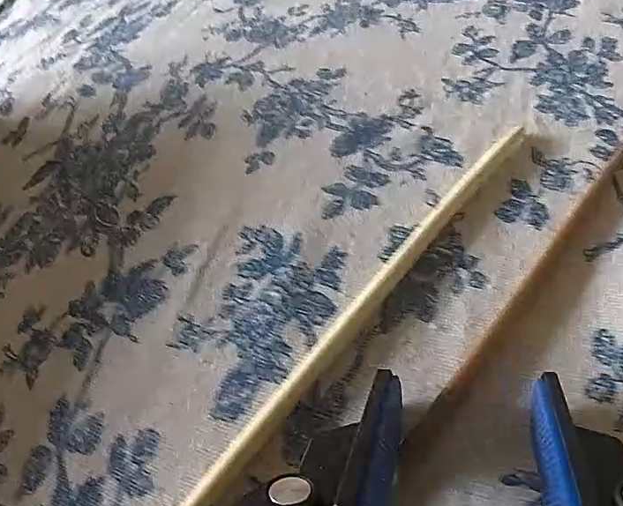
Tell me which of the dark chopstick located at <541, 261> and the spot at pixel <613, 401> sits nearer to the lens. the spot at pixel <613, 401>
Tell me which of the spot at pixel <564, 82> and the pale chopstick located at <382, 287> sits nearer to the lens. the pale chopstick located at <382, 287>
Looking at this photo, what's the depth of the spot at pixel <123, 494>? about 12.8 cm
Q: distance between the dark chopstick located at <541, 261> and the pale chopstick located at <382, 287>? about 4.6 cm
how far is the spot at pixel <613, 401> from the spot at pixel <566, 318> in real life about 2.6 cm
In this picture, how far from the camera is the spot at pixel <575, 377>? about 12.3 cm
